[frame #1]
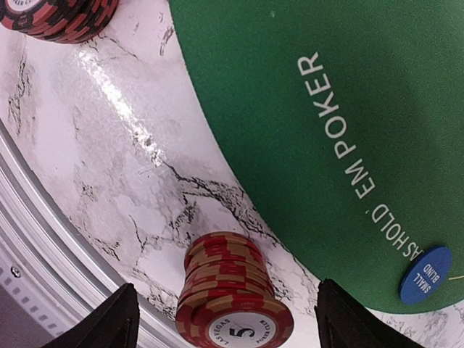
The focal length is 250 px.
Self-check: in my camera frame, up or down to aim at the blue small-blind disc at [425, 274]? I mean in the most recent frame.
down
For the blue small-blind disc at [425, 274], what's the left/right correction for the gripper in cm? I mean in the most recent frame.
13.3cm to the right
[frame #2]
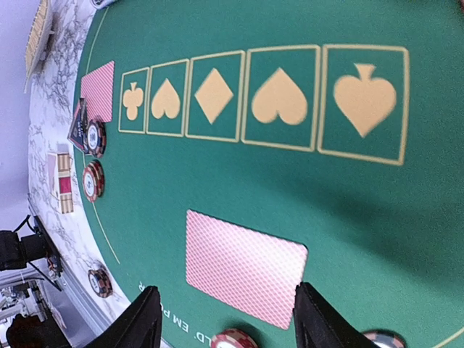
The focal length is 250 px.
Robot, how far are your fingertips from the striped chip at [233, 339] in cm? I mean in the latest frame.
8.4cm
